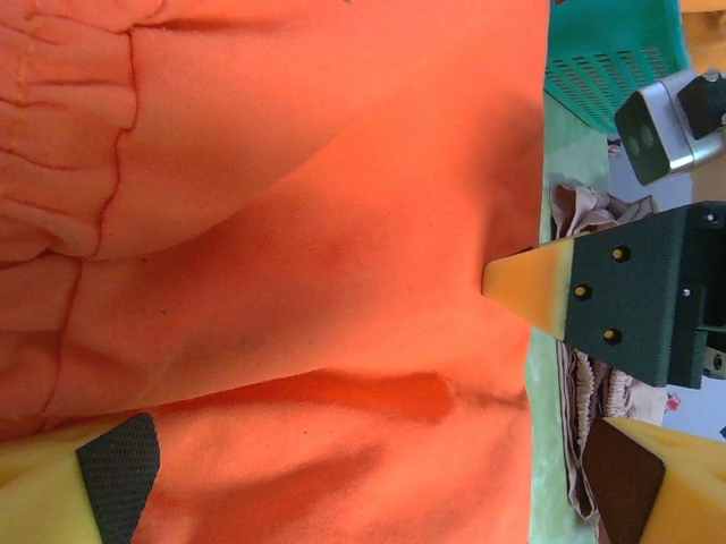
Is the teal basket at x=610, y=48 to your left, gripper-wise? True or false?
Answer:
False.
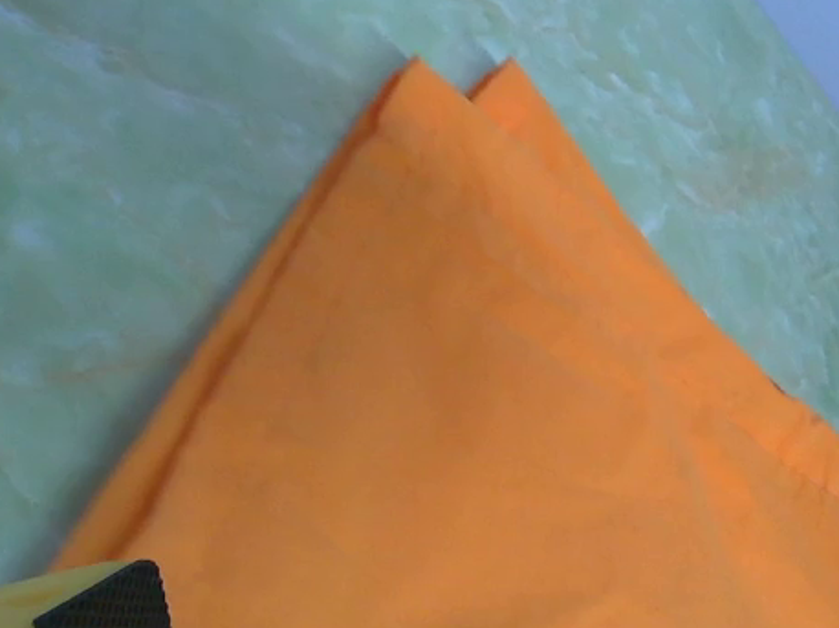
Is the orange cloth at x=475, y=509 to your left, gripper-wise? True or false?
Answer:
True.
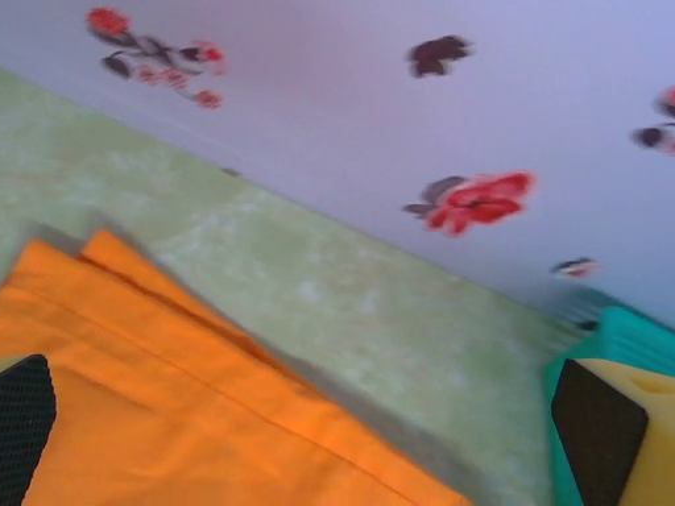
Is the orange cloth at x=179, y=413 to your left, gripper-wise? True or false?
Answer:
True.
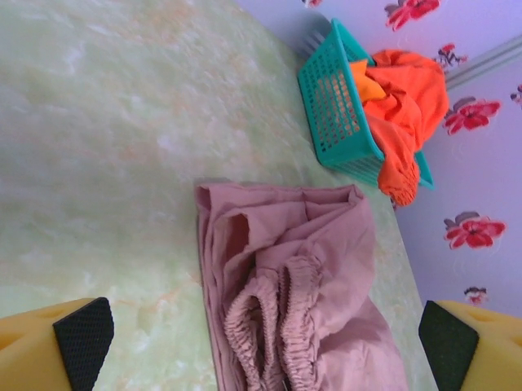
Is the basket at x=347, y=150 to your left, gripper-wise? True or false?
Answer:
False.
